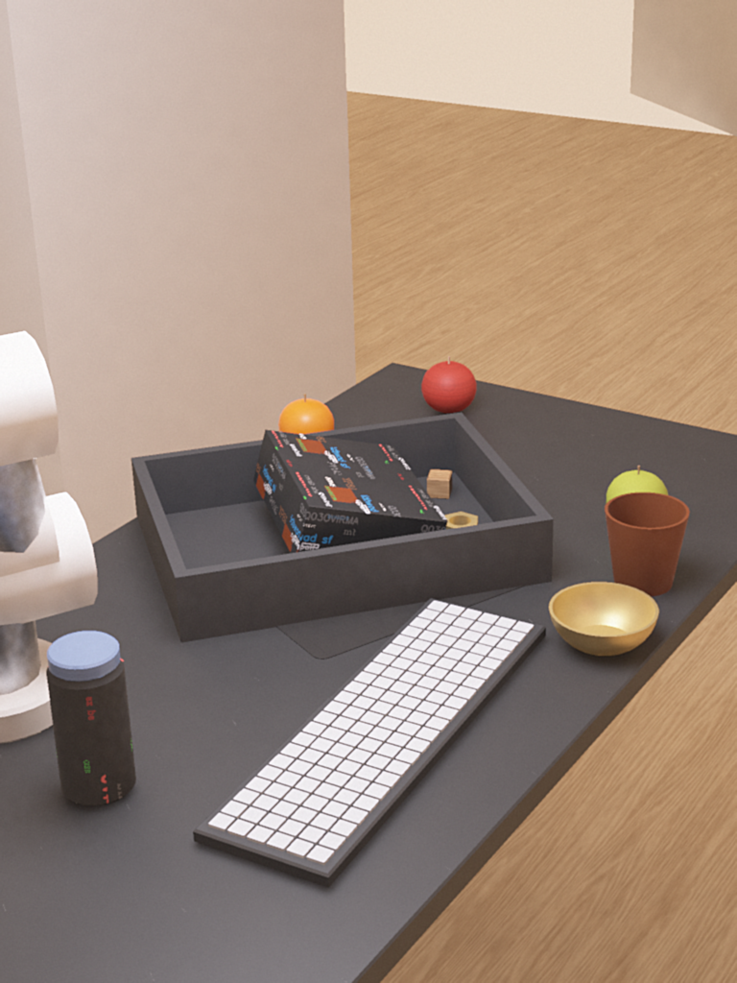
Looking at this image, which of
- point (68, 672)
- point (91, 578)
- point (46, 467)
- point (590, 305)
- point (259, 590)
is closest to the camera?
point (68, 672)

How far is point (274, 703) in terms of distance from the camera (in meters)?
1.561

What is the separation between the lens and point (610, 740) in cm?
261.7

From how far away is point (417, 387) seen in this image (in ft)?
7.411

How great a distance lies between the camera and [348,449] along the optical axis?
188.1 centimetres

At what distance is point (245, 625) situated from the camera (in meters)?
1.677

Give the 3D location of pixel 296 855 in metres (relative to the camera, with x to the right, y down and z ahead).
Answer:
(-0.058, 0.294, 1.332)

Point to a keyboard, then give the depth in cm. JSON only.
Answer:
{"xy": [370, 743], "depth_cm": 146.6}

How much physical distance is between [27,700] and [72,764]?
134 millimetres

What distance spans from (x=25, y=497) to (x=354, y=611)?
41.1 centimetres

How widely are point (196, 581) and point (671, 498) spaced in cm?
50.7

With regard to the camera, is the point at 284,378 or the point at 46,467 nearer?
the point at 46,467

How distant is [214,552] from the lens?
6.013ft

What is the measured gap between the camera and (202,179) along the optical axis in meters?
2.756

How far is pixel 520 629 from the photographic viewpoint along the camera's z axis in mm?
1637

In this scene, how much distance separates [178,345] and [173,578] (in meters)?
1.203

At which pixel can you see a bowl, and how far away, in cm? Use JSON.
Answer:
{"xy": [603, 617], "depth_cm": 167.1}

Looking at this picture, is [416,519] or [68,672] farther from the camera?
[416,519]

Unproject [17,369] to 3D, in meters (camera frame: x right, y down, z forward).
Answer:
(-0.290, -0.101, 1.366)
